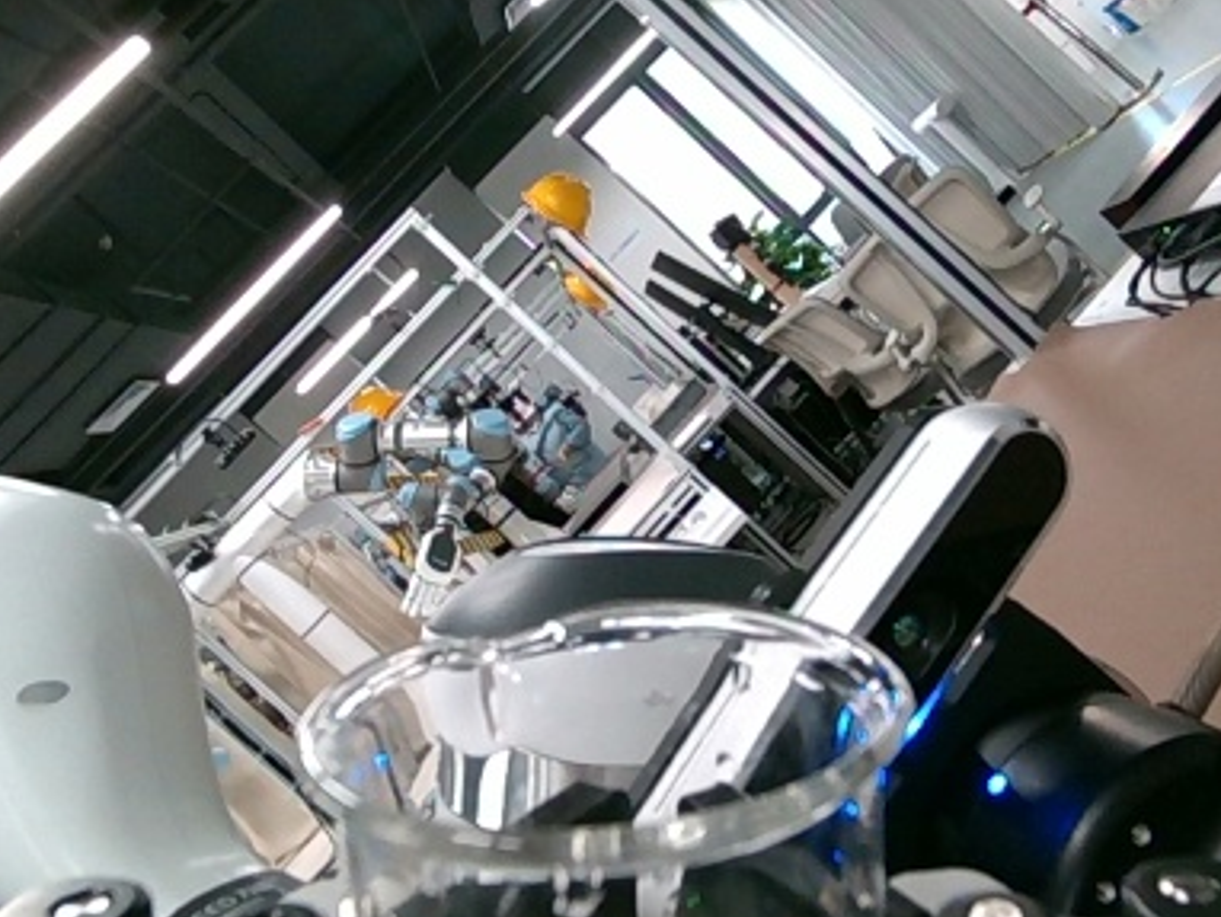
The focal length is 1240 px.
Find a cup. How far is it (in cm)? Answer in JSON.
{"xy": [615, 880], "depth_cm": 9.2}
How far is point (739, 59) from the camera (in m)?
1.332
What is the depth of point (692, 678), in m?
0.132
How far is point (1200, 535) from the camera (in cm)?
72.6
